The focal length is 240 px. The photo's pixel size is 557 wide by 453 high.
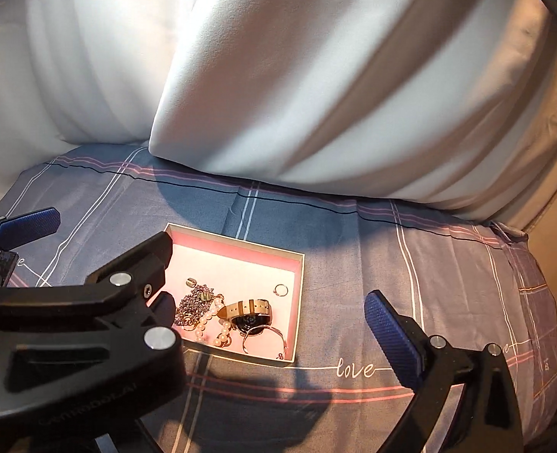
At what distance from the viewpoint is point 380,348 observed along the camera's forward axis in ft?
0.94

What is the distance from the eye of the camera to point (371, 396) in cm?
23.6

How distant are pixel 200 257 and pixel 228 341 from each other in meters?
0.14

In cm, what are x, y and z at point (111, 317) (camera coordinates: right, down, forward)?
(-4.6, 2.5, 4.9)

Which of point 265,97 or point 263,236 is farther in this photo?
point 263,236

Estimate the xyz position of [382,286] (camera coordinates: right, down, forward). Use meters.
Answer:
(0.172, 0.099, 0.356)

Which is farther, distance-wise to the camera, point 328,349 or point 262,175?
point 262,175

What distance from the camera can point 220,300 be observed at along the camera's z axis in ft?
0.97

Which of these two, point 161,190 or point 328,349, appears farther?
point 161,190

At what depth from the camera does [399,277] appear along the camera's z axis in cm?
36.9

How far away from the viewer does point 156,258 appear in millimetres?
86

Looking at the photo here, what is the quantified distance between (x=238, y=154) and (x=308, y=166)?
10.5 centimetres

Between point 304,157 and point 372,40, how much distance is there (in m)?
0.19

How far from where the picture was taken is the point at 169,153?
36.7cm

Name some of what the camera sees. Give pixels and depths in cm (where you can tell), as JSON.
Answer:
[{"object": "gold-strapped watch", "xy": [250, 310], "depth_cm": 25.0}, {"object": "small ring", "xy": [281, 290]}, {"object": "pearl bracelet", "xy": [208, 320]}, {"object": "larger ring", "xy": [265, 339]}, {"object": "purple sparkly chain", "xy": [191, 302]}]

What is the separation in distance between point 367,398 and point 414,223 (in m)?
0.38

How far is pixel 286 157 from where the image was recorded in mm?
320

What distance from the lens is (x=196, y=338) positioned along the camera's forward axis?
26.3 cm
